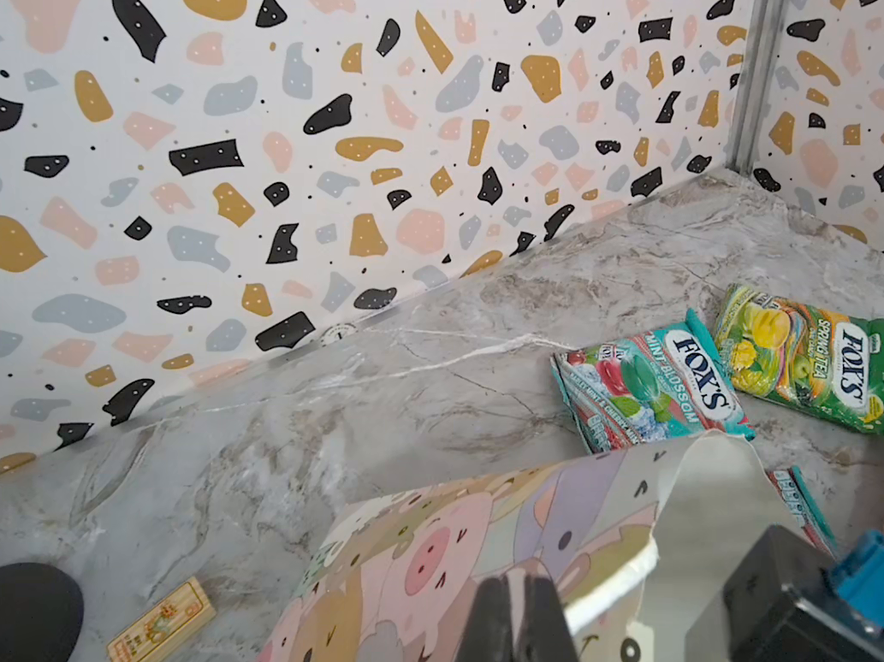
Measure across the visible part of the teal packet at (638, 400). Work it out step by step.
Physical size ≈ 14.2 cm
Opposite edges: (575, 421), (724, 373)
Size in pixels = sqrt((724 - 575)^2 + (421 - 373)^2) = 157 px
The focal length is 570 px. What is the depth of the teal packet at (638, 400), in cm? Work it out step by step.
Depth = focal length * physical size / size in pixels = 570 * 14.2 / 157 = 51.6 cm
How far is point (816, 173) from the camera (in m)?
0.78
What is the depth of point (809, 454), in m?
0.48
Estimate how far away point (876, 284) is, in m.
0.63
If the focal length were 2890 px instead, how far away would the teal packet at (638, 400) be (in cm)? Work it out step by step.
Depth = focal length * physical size / size in pixels = 2890 * 14.2 / 157 = 261.4 cm
